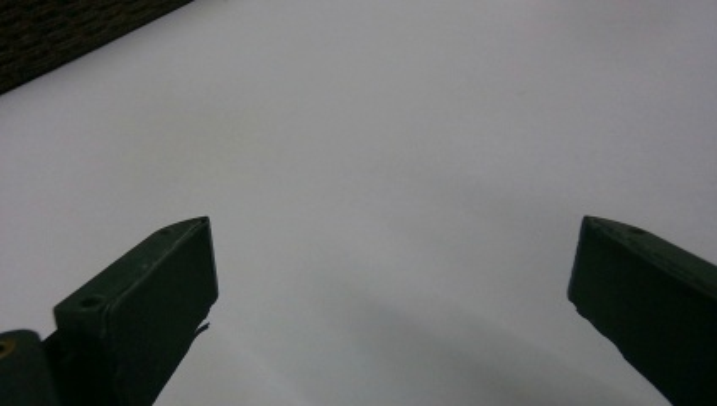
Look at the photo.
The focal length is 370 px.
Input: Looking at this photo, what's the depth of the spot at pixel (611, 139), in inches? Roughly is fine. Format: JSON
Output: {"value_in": 7}
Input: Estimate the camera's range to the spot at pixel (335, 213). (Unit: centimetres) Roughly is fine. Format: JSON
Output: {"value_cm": 17}
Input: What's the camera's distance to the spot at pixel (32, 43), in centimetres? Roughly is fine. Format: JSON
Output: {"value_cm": 33}
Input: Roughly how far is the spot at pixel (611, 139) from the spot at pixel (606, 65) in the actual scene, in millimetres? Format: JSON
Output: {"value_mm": 71}
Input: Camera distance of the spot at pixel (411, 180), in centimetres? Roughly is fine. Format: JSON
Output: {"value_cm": 18}
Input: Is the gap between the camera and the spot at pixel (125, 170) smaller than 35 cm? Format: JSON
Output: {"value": true}
